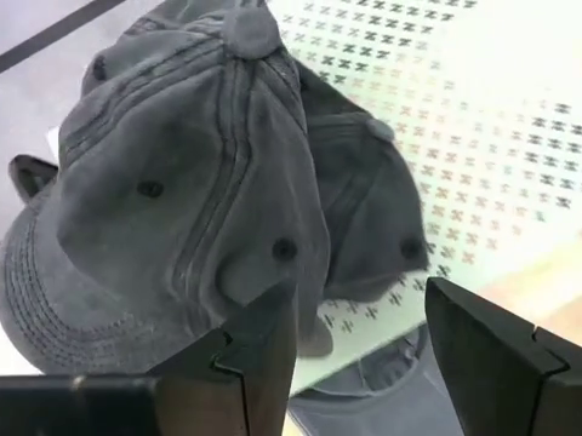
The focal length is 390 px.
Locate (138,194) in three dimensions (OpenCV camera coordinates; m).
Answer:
(-0.053, -0.008, 0.143)

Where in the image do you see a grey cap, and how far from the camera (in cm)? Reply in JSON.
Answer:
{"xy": [200, 207], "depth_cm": 13.8}

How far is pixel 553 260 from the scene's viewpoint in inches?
13.47

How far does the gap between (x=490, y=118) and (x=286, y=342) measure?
0.202 m

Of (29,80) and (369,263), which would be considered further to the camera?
(29,80)

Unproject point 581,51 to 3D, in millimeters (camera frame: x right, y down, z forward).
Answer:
(289, -167, 367)

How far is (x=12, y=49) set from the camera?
1.559m

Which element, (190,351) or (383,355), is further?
(383,355)

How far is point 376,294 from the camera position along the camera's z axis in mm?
210

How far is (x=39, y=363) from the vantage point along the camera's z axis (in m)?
0.210

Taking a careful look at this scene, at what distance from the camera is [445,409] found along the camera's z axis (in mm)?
325

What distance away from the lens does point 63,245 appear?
0.162m

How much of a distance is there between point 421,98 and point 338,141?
8.0 centimetres

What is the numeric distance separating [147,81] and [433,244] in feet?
0.547

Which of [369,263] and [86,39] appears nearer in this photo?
[369,263]

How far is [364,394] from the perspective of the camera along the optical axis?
1.070ft

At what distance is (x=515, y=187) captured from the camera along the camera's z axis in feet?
0.709

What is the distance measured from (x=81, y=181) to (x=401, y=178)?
0.418ft
